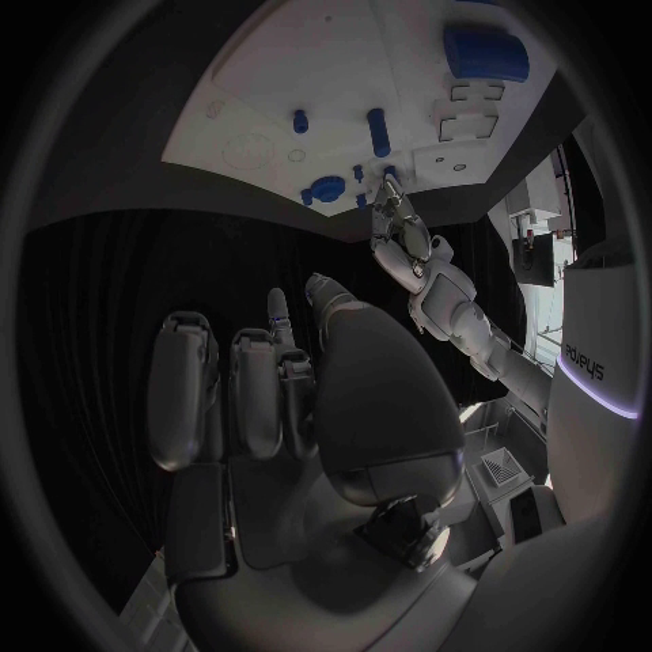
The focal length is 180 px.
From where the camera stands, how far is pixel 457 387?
1.076 metres

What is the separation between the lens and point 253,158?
0.182 m

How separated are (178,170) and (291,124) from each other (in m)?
0.150

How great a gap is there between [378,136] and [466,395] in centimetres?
152.2

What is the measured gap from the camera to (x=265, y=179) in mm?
235

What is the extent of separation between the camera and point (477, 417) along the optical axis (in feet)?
6.140

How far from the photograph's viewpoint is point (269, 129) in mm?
145

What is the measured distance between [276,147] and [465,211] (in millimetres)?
591

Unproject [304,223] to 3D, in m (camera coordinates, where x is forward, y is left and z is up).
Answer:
(0.492, 0.049, 0.233)

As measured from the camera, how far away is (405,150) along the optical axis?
7.69 inches

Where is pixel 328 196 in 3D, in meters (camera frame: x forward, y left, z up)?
(0.292, -0.011, 0.182)

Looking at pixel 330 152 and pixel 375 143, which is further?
pixel 330 152

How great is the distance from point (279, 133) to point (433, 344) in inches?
47.07

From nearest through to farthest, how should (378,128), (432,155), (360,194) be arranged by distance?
(378,128)
(432,155)
(360,194)

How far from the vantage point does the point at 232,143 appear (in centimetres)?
14.7

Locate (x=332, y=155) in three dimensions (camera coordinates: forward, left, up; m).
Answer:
(0.208, -0.014, 0.185)

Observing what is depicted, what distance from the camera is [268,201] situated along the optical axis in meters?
0.308

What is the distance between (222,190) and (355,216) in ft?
1.245

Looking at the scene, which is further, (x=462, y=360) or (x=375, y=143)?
(x=462, y=360)

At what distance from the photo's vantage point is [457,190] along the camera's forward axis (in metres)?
0.310

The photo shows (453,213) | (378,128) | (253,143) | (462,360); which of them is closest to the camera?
(378,128)

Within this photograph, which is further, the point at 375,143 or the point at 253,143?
the point at 253,143

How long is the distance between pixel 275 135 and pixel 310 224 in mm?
369
